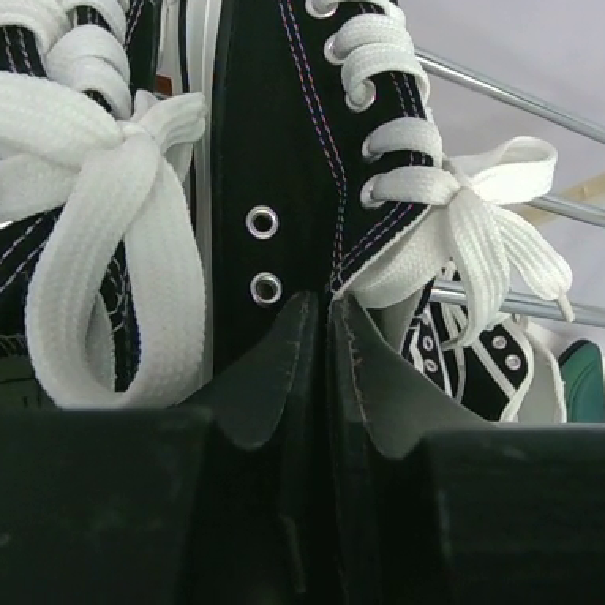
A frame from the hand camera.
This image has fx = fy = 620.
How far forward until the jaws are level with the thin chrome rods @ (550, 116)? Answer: That'd be 19.2 cm.
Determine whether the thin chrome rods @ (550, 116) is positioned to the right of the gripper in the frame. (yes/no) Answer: Yes.
